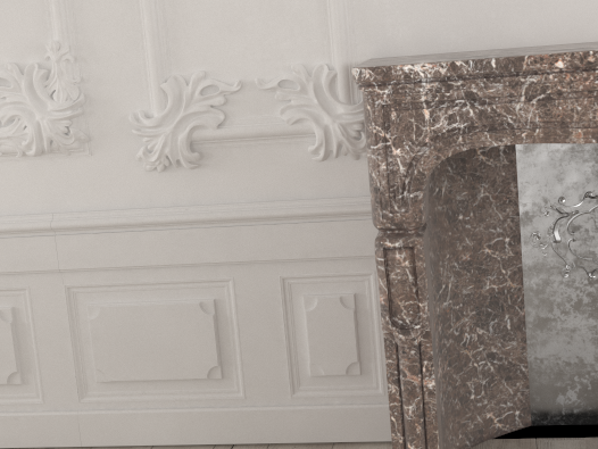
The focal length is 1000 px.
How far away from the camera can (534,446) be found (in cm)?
316

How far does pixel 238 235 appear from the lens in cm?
323

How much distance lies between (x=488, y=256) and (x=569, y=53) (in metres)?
0.85

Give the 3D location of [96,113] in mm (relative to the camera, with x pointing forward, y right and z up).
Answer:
(3256, -653, 360)

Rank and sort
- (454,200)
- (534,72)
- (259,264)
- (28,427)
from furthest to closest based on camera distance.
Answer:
(28,427) → (259,264) → (454,200) → (534,72)

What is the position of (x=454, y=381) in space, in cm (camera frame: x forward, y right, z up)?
(311, 48, -48)

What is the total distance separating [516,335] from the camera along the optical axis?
3.25 m

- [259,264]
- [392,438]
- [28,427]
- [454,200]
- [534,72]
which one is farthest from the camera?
[28,427]

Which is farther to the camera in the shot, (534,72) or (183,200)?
(183,200)

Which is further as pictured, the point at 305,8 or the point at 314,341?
the point at 314,341

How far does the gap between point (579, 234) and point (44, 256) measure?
1739mm

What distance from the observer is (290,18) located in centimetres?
307

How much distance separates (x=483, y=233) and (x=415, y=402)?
629 mm

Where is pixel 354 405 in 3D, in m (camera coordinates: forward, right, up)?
(3.29, 0.18, -0.58)

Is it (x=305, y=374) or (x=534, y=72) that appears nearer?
(x=534, y=72)

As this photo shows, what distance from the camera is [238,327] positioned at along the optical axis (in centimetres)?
331

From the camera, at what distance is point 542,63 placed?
2.50 metres

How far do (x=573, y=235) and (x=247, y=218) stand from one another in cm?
104

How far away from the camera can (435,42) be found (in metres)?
3.01

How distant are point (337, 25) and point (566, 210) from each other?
931 millimetres

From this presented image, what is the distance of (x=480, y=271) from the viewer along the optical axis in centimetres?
314

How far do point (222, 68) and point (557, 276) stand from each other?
126cm

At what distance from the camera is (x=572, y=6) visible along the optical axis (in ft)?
9.55
